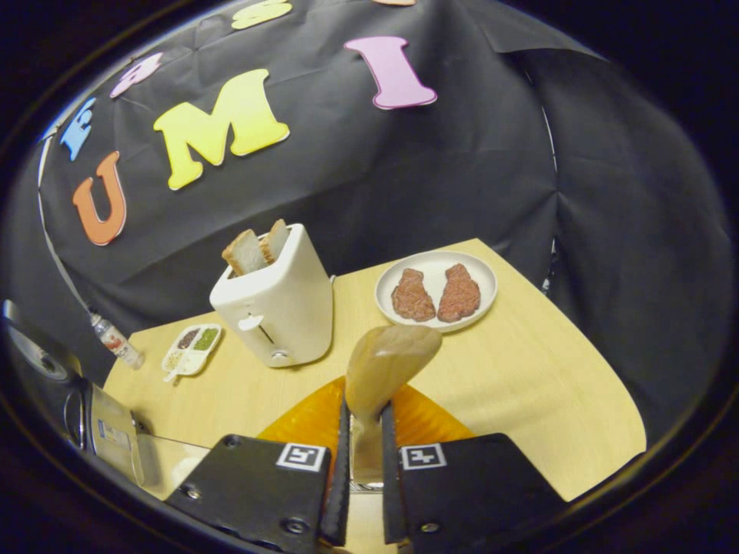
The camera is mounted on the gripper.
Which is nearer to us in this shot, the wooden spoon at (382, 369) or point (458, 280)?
The wooden spoon at (382, 369), I think.
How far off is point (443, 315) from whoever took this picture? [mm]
Approximately 335 mm.
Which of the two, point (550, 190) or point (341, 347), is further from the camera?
Point (550, 190) is further away.
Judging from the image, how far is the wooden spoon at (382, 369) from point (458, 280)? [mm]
331 mm
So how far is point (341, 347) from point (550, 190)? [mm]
Somewhere around 824 mm.
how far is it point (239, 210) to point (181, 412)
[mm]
About 533 mm.
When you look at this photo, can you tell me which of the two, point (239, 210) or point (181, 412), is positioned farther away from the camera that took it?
It would be point (239, 210).
